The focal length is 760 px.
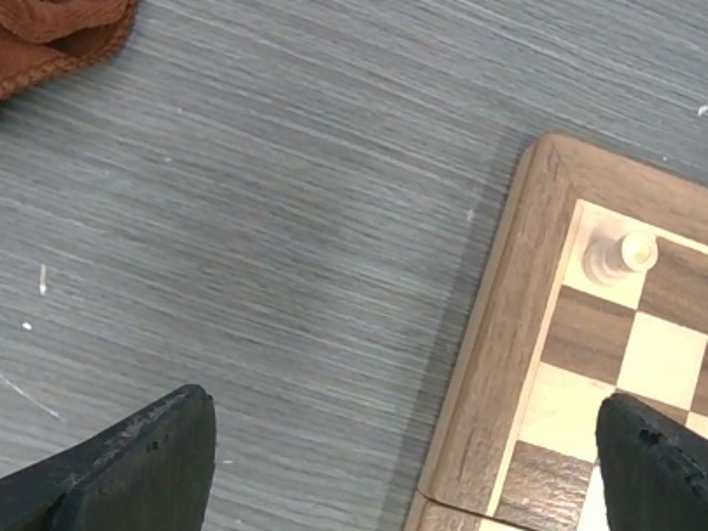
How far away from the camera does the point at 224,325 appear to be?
0.287 m

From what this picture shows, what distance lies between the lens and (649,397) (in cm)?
26.9

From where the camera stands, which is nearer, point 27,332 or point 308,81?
point 27,332

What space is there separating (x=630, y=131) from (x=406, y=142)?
0.310 feet

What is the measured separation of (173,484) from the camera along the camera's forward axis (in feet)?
0.412

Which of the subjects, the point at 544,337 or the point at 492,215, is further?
the point at 492,215

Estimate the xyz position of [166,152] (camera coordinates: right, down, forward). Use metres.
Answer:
(-0.070, -0.042, 0.295)

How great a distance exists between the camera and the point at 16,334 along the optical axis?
11.09 inches

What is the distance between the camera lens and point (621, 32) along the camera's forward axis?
31.7cm

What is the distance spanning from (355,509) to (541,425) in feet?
0.252

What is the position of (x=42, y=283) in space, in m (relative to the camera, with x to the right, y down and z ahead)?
(-0.113, 0.007, 0.285)

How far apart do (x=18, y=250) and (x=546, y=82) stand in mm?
214

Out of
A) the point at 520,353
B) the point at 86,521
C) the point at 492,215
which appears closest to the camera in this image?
the point at 86,521

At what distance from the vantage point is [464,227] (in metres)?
0.300

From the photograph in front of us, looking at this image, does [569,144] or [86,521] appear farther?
[569,144]

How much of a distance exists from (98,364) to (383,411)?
4.19 inches

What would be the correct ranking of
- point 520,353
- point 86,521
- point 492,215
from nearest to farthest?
point 86,521 → point 520,353 → point 492,215

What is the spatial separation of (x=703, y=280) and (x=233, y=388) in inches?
7.18

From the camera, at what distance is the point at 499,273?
0.275 m

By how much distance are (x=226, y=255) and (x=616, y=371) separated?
15.2 centimetres

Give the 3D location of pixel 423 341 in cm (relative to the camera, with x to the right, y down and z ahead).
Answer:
(2.8, 3.0, 29.2)

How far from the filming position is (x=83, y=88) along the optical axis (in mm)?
297

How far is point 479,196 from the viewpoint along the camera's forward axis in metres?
0.302
